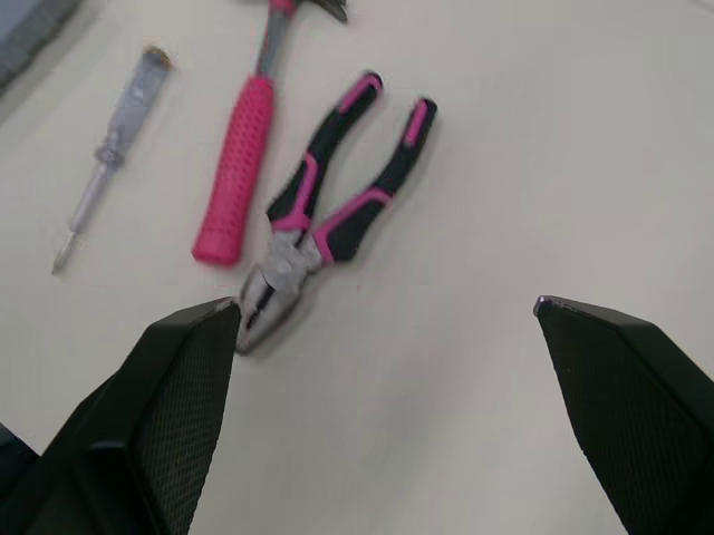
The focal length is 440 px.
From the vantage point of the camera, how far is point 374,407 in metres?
0.20

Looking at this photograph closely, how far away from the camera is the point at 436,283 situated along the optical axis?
211mm

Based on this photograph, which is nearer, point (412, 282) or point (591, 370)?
point (591, 370)

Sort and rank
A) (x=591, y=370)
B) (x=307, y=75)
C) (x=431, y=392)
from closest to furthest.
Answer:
1. (x=591, y=370)
2. (x=431, y=392)
3. (x=307, y=75)

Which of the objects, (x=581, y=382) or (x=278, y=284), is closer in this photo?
(x=581, y=382)

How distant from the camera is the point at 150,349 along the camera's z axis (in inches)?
2.69

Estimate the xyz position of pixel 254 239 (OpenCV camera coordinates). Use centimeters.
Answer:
(-5.3, -1.6, 22.4)

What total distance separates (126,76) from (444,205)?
0.630 feet

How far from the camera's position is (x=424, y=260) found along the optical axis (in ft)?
0.70

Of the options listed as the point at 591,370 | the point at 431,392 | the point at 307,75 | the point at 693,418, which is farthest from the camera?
the point at 307,75

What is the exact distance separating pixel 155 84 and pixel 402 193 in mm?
152

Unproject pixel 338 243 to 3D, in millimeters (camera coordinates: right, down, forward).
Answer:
(-10, -13, 209)

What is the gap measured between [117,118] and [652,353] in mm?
265

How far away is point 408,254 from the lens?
0.22 m

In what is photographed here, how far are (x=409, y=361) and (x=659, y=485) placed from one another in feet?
0.46

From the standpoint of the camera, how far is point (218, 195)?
215mm

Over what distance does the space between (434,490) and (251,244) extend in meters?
0.14

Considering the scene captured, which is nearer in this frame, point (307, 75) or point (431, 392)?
point (431, 392)

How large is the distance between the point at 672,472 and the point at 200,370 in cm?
7.4

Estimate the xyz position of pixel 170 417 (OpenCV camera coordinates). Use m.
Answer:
(-0.028, 0.022, 0.064)

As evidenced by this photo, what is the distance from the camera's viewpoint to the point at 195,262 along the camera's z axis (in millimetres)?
221

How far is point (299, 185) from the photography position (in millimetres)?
214

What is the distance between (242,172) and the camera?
8.57 inches
